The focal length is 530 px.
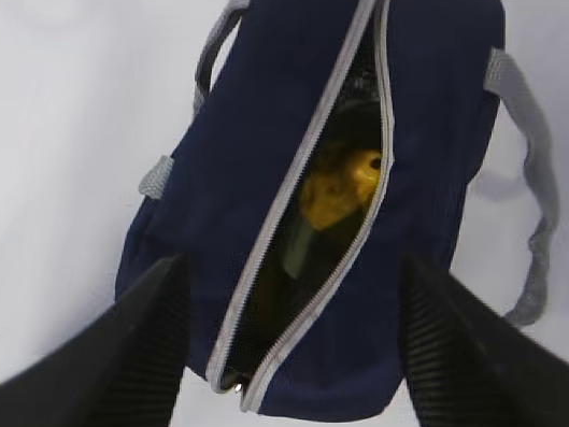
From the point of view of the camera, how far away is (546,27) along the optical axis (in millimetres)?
427

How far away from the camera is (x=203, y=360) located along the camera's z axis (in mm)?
251

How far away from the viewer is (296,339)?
236mm

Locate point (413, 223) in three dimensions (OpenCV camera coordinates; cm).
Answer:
(5.7, 0.4, 23.3)

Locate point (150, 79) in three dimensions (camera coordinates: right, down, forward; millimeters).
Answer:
(-124, -124, 484)

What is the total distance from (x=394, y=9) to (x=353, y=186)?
96mm

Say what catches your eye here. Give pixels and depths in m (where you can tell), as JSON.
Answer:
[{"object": "lunch bag", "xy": [422, 102], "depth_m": 0.231}, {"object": "lunch box", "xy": [300, 246]}, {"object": "pear", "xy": [337, 187], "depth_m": 0.303}]

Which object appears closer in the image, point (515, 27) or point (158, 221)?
point (158, 221)

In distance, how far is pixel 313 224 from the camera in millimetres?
331

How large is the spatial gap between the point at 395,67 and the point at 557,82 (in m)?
0.25

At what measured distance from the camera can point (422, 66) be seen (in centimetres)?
23.0

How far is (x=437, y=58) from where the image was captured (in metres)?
0.23

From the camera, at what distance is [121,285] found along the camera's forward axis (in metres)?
0.24

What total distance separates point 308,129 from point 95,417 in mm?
177

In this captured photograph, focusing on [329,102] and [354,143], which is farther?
[354,143]

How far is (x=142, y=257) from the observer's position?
23.4cm

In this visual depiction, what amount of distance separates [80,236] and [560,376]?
449 mm

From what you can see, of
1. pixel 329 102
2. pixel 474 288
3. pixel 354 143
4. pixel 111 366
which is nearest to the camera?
pixel 111 366
